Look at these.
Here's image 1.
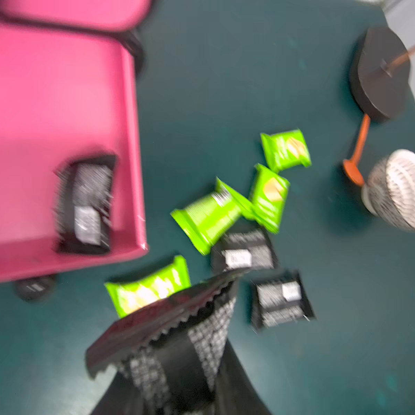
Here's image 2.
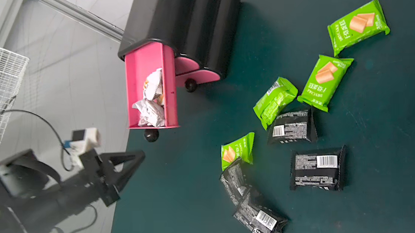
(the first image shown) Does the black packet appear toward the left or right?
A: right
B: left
B
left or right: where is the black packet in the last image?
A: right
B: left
A
